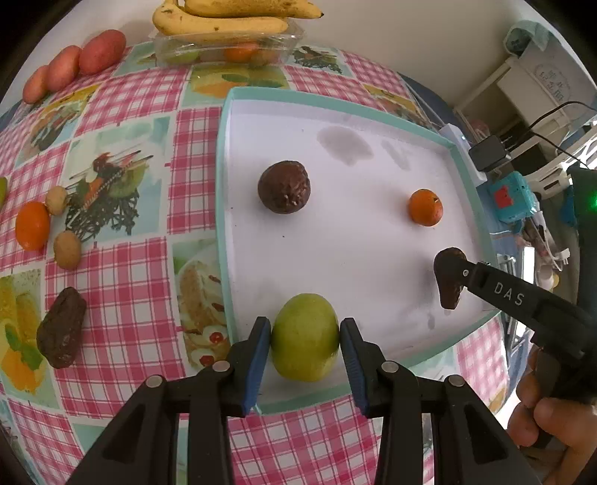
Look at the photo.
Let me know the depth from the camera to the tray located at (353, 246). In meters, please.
0.173 m
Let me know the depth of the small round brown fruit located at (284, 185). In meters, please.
0.133 m
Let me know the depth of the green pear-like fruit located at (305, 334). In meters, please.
0.107 m
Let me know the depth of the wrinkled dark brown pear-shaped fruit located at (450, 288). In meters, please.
0.174 m
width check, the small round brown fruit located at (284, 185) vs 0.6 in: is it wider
yes
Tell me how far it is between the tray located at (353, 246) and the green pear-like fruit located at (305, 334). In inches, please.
3.5 in
